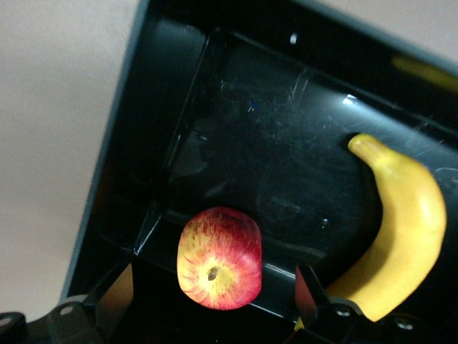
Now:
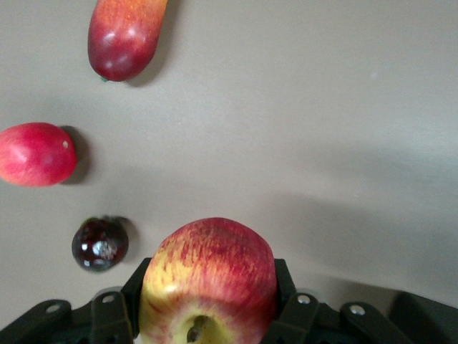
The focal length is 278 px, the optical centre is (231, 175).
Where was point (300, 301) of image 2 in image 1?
on the gripper
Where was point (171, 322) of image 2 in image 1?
moved
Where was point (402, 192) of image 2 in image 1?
out of view
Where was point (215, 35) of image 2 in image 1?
out of view
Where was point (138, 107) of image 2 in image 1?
out of view
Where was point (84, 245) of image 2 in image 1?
out of view
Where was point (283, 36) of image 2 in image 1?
out of view
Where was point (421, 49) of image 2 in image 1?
out of view
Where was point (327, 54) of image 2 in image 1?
out of view
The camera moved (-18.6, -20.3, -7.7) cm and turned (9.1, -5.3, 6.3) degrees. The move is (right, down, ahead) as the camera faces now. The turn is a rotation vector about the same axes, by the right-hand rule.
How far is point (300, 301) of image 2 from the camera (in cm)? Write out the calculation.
Same point in image 1: it moves with the camera, so can't triangulate
Depth by eye: about 11.2 cm
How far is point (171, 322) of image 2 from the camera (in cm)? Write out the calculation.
Same point in image 1: it moved, so can't triangulate
Depth by eye: about 11.5 cm
